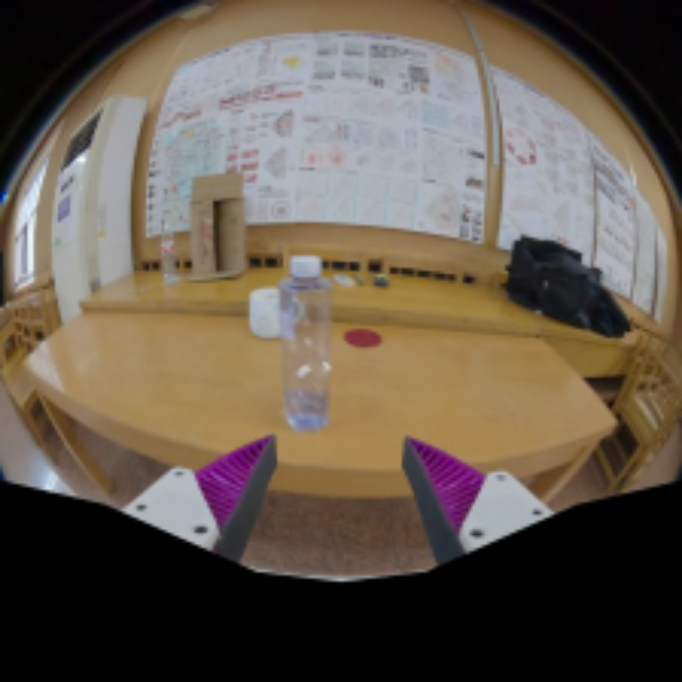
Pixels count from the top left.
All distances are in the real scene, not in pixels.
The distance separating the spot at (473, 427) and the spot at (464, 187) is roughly 1.036 m.
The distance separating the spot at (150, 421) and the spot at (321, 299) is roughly 0.333 m.
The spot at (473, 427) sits 0.377 m from the camera.
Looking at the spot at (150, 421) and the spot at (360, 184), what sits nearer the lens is the spot at (150, 421).
